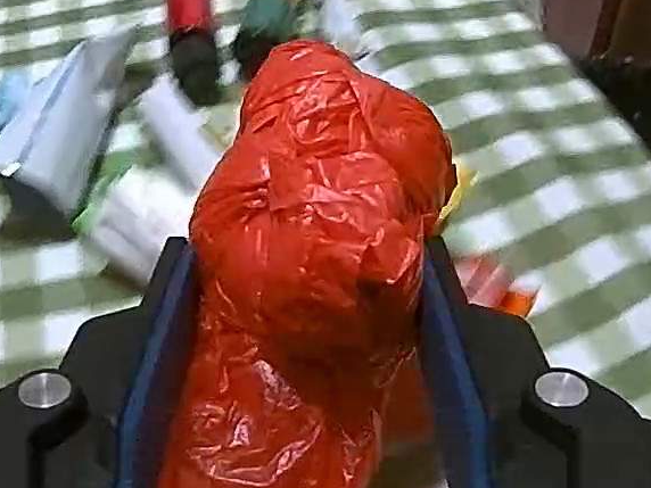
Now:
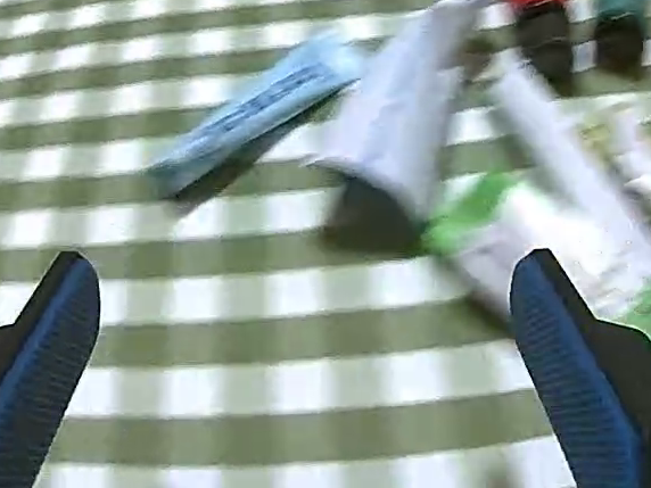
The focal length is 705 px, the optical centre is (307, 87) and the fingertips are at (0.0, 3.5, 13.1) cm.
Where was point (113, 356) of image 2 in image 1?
out of view
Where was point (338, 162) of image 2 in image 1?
[0, 171]
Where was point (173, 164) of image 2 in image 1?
out of view
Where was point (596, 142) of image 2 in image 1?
[223, 139]
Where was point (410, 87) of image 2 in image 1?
[57, 107]
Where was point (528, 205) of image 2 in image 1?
[140, 188]
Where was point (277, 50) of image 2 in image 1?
out of view
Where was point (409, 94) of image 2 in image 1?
[56, 113]
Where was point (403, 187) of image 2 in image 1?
[53, 187]
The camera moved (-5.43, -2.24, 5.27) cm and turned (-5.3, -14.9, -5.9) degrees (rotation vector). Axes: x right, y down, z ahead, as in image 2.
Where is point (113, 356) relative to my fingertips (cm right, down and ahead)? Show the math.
In image 1: out of view, so can't triangulate
Depth by eye: about 17.9 cm
Right of the camera: about -5.4 cm
Down from the camera: about 7.4 cm
Offset = (right, down, depth) - fingertips = (-5.4, 7.4, 17.9) - (0.0, 3.5, 13.1) = (-5.4, 3.9, 4.8) cm
Would the fingertips close on that exact spot? no
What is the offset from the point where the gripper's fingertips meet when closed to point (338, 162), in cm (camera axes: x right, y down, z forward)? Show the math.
In image 1: (0, 171)
Lens distortion: too large to triangulate
Depth by eye: about 18.6 cm
Right of the camera = (x - centre x) * depth / focal length = (338 - 307) * 18.6 / 705 = 0.8 cm
Down from the camera = (y - centre y) * depth / focal length = (162 - 87) * 18.6 / 705 = 2.0 cm
Offset = (right, down, depth) - fingertips = (0.8, 2.0, 18.6) - (0.0, 3.5, 13.1) = (0.8, -1.5, 5.5) cm
Would the fingertips close on that exact spot? no
